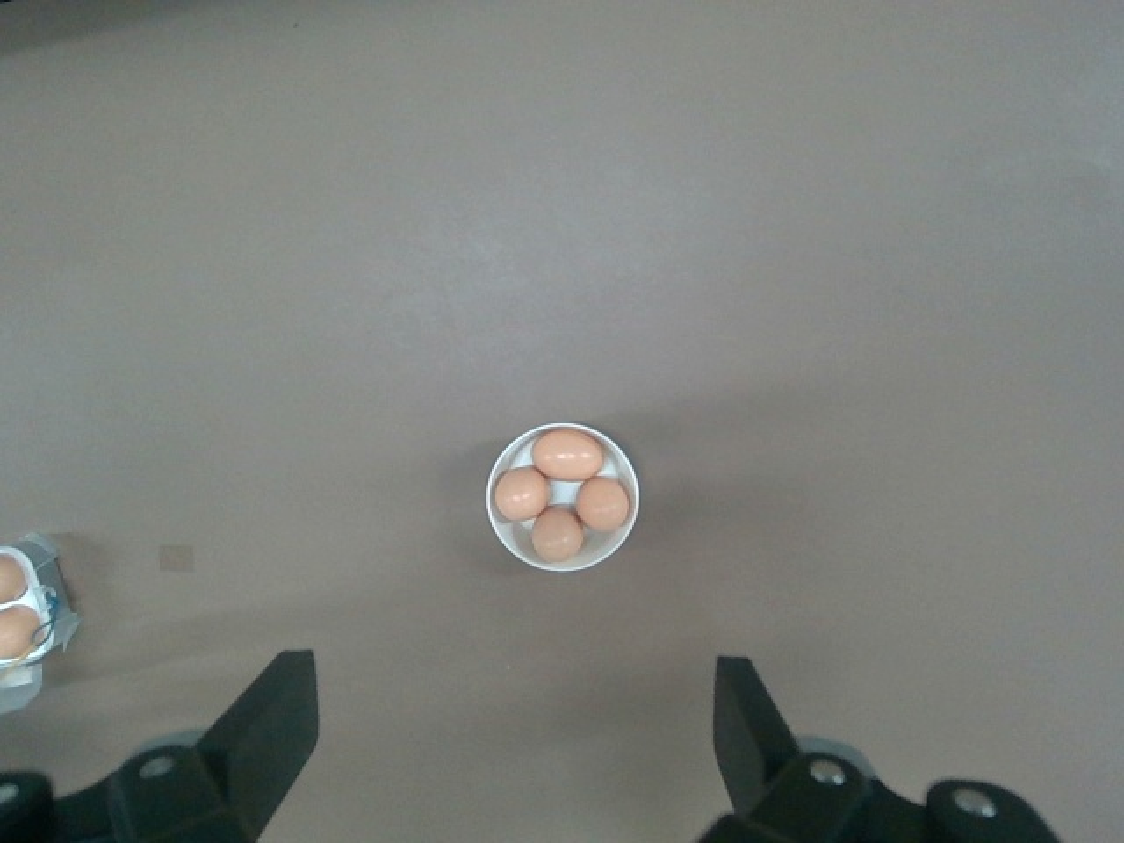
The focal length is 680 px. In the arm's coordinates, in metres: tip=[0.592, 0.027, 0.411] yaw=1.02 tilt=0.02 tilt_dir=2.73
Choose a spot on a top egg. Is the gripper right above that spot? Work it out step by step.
Top egg: pixel (568, 455)
Where the gripper would land: (549, 453)
Offset right in the image ≈ 0.014 m
Offset up in the image ≈ -0.002 m
Image right, in the arm's axes = (cos(yaw), sin(yaw)) = (cos(1.02), sin(1.02)) = (0.523, 0.852)
Image up, in the arm's axes = (-sin(yaw), cos(yaw)) = (-0.852, 0.523)
Move = offset right × image right + offset up × image up = 0.014 × (0.523, 0.852) + (-0.002) × (-0.852, 0.523) = (0.009, 0.011) m
New position = tip + move = (0.592, 0.027) + (0.009, 0.011) = (0.601, 0.038) m
Length of the move = √(0.009² + 0.011²) = 0.014 m
Lined up (within 0.02 m)? 0.014 < 0.02, so yes
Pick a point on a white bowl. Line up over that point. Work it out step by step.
White bowl: pixel (513, 534)
Where the gripper would land: (549, 453)
Offset right in the image ≈ -0.031 m
Offset up in the image ≈ -0.067 m
Image right, in the arm's axes = (cos(yaw), sin(yaw)) = (cos(1.02), sin(1.02)) = (0.523, 0.852)
Image up, in the arm's axes = (-sin(yaw), cos(yaw)) = (-0.852, 0.523)
Move = offset right × image right + offset up × image up = -0.031 × (0.523, 0.852) + (-0.067) × (-0.852, 0.523) = (0.041, -0.061) m
New position = tip + move = (0.592, 0.027) + (0.041, -0.061) = (0.633, -0.034) m
Length of the move = √(0.041² + (-0.061)²) = 0.073 m
Lined up to begin with (within 0.02 m)? 0.073 ≥ 0.02, so no
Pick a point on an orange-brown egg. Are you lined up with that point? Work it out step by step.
Orange-brown egg: pixel (555, 534)
Where the gripper would land: (549, 453)
Offset right in the image ≈ 0.004 m
Offset up in the image ≈ -0.063 m
Image right, in the arm's axes = (cos(yaw), sin(yaw)) = (cos(1.02), sin(1.02)) = (0.523, 0.852)
Image up, in the arm's axes = (-sin(yaw), cos(yaw)) = (-0.852, 0.523)
Move = offset right × image right + offset up × image up = 0.004 × (0.523, 0.852) + (-0.063) × (-0.852, 0.523) = (0.056, -0.030) m
New position = tip + move = (0.592, 0.027) + (0.056, -0.030) = (0.648, -0.003) m
Length of the move = √(0.056² + (-0.030)²) = 0.064 m
Lined up (within 0.02 m)? 0.064 ≥ 0.02, so no
